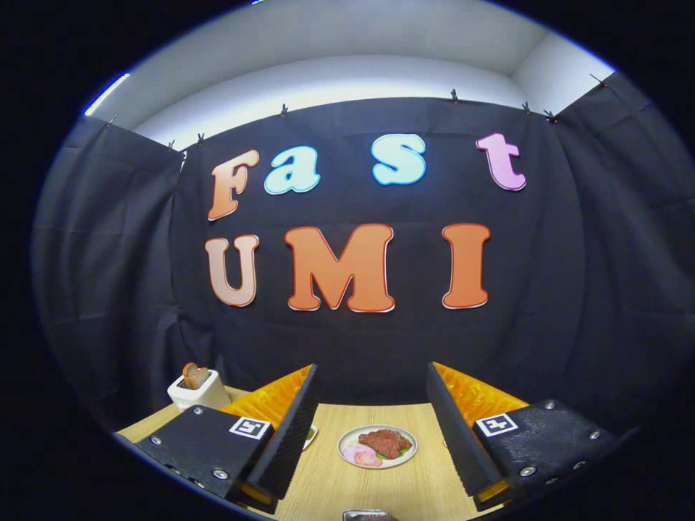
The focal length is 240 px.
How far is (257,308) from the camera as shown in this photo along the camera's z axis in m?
0.855

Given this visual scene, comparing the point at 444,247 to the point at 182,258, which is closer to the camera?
the point at 444,247

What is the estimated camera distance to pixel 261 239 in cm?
84.6

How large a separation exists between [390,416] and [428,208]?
776 mm

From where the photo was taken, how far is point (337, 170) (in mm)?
780

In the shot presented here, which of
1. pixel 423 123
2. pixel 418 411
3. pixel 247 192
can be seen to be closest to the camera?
pixel 418 411

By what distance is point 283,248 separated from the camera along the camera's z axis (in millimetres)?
824

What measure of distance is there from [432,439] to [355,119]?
1.238m

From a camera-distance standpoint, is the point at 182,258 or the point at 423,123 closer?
the point at 423,123

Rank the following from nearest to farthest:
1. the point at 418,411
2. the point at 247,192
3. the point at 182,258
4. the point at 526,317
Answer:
the point at 418,411 → the point at 526,317 → the point at 247,192 → the point at 182,258

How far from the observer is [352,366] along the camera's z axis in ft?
2.535

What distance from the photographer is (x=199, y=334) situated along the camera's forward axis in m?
0.935

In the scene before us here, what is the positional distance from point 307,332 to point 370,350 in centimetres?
23.5

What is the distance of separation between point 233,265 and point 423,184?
0.788 meters

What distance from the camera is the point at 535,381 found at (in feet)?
2.010

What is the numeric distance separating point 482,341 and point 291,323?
684 millimetres

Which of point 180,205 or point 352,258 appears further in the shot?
point 180,205

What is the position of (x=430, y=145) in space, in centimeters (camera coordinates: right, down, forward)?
(27.7, -46.8, 70.6)

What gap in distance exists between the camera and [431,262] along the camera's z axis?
2.339 ft

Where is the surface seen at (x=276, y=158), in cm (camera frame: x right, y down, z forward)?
(-29.0, -46.2, 83.7)

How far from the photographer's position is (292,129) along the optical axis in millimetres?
826

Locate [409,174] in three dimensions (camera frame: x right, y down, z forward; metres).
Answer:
(0.198, -0.330, 0.724)

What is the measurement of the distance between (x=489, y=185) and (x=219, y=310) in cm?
118.9
